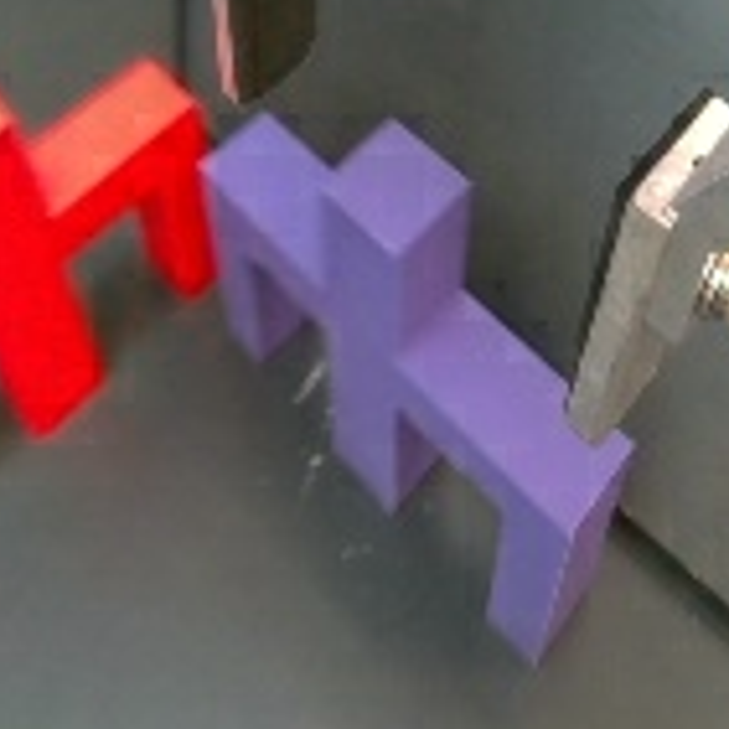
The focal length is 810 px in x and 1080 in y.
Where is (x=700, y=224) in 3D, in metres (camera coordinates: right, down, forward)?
(0.043, -0.013, 0.104)

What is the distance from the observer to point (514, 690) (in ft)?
0.866

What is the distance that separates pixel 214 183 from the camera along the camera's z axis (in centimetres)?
27.9

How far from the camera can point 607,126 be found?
284 mm

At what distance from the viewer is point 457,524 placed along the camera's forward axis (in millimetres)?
292

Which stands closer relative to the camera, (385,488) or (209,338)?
(385,488)

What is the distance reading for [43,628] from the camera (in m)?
0.277

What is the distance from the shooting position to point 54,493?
11.87 inches

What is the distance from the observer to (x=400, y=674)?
267mm

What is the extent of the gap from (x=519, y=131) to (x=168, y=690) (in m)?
0.194

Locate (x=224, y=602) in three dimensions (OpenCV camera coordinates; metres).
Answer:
(-0.048, 0.062, 0.280)

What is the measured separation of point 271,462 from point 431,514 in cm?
6.2

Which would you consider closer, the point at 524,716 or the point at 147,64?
the point at 524,716

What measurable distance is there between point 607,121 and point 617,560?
116 mm

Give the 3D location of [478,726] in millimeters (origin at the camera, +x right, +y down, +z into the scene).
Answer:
(36, 87, 259)

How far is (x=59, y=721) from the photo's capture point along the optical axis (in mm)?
262

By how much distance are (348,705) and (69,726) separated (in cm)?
9.1

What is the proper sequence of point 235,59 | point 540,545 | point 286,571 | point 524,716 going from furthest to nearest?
point 286,571 > point 524,716 > point 540,545 > point 235,59

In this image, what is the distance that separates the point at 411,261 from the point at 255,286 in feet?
0.313

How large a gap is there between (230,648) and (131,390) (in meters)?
0.094

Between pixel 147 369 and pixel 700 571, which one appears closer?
pixel 700 571

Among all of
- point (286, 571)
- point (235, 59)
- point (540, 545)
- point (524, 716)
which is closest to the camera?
point (235, 59)

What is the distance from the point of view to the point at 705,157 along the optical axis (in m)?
0.109
